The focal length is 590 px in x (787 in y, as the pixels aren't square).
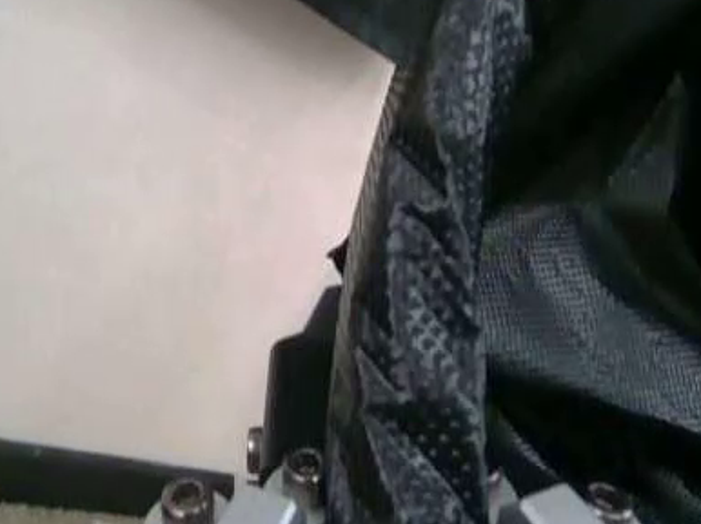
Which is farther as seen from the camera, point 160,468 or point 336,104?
point 160,468

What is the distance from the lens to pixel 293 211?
0.51 meters

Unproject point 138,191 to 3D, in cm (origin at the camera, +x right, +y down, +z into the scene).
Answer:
(-16.3, -4.0, 44.4)

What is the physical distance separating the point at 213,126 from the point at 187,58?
1.71 inches

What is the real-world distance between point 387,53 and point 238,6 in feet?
0.39

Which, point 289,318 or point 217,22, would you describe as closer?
point 217,22

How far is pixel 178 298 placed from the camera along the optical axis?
499 millimetres

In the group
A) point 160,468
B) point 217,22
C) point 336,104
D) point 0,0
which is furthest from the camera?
point 160,468

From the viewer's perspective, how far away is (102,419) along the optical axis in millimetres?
514

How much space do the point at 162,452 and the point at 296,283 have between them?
7.32 inches

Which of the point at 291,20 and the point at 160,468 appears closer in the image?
the point at 291,20

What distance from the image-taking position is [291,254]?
53.0 centimetres

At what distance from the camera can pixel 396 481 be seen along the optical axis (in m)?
0.08

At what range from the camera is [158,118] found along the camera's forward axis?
43.0 centimetres

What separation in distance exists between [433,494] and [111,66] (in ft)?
1.26

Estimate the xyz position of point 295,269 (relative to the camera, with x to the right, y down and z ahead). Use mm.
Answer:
(-51, 6, 538)

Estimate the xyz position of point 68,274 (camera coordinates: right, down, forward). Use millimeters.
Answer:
(-222, 8, 446)

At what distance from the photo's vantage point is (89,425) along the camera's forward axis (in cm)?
51.1

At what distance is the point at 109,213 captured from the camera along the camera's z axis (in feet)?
1.45

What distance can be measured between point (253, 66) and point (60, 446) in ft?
1.01

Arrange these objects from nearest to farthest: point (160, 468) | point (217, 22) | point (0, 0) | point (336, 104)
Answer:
point (0, 0), point (217, 22), point (336, 104), point (160, 468)

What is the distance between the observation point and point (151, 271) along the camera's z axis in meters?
0.48

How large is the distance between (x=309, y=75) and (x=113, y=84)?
0.15 m
